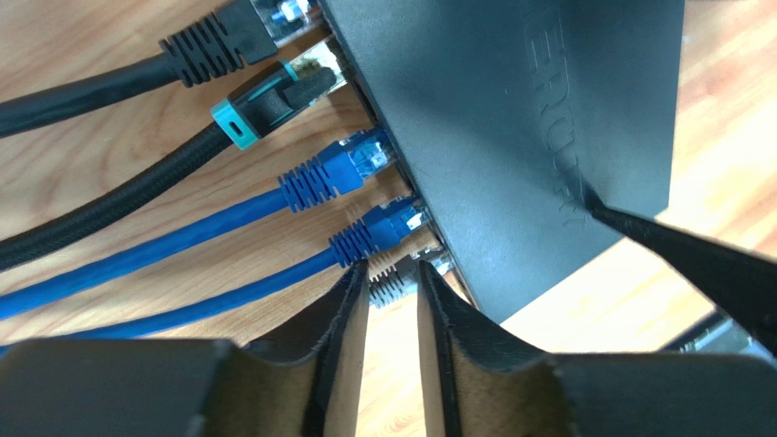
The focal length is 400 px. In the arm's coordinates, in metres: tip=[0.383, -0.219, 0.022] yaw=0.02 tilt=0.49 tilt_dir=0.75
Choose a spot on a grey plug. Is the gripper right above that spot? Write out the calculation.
Grey plug: at (394, 284)
Spot straight below the gripper: (391, 272)
Error right in the picture ≈ 0.000 m
Error up in the picture ≈ -0.005 m
Picture right, in the arm's axes = (cos(yaw), sin(yaw)) = (cos(0.02), sin(0.02)) = (1.000, 0.020)
Picture up, in the arm's axes = (-sin(yaw), cos(yaw)) = (-0.020, 1.000)
Move = error right × picture right + error up × picture up = 0.000 × (1.000, 0.020) + (-0.005) × (-0.020, 1.000) = (0.000, -0.005) m
New position = tip + move = (0.383, -0.219) + (0.000, -0.005) = (0.383, -0.224) m
Length of the move = √(0.000² + (-0.005)²) = 0.005 m
Lined up (within 0.02 m)? 0.005 < 0.02, so yes
